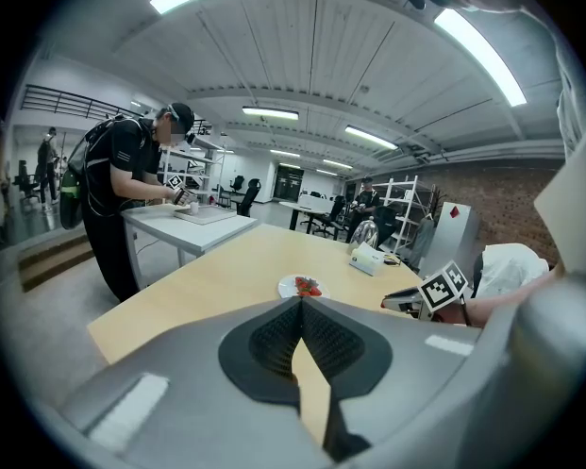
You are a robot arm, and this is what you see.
range the surface at (340, 279) to the surface at (351, 108) ... 9.6 feet
which farther the surface at (351, 108) or the surface at (331, 145) ... the surface at (331, 145)
distance camera to the surface at (283, 265) ... 1.7 feet
estimated depth of the surface at (265, 138) ... 14.1 feet
the surface at (417, 267) observed depth ... 7.0 feet
the surface at (242, 186) depth from viewpoint ... 16.6 feet
